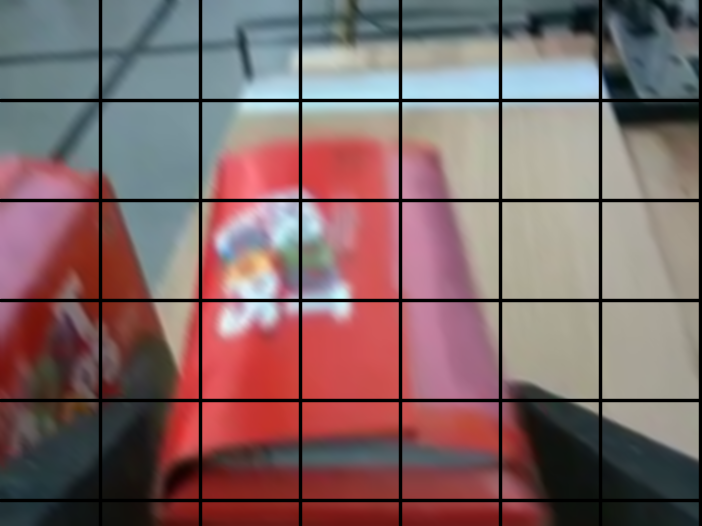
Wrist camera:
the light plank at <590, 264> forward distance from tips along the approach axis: 15.8 cm
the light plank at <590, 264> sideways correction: right by 11.1 cm
